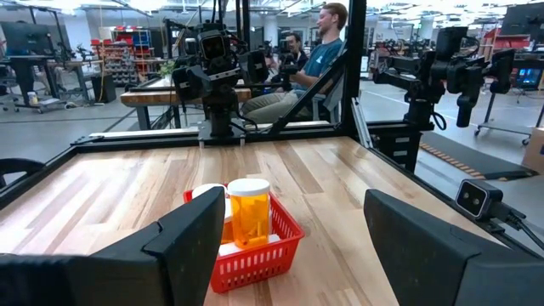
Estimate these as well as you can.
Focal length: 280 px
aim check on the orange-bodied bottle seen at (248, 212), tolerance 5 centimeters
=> No
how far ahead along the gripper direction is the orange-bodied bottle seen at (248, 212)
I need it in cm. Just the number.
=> 14.9
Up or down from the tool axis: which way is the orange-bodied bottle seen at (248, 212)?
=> down
